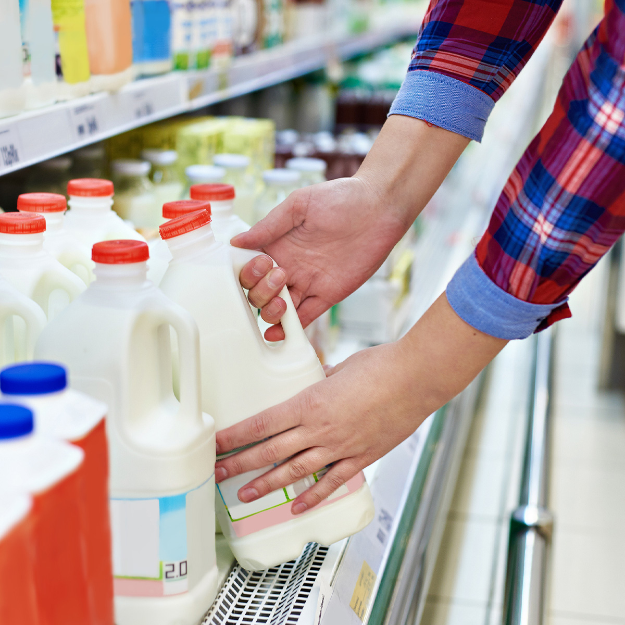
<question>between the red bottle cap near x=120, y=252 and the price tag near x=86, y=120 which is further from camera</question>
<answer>price tag</answer>
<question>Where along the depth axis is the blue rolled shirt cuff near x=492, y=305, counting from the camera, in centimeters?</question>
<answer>94.3</answer>
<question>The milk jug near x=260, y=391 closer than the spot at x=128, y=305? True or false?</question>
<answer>False</answer>
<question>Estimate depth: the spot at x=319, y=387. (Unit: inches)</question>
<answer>39.0</answer>
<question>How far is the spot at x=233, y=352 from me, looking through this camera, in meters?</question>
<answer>0.970</answer>
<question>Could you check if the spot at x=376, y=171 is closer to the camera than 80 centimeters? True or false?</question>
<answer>False</answer>
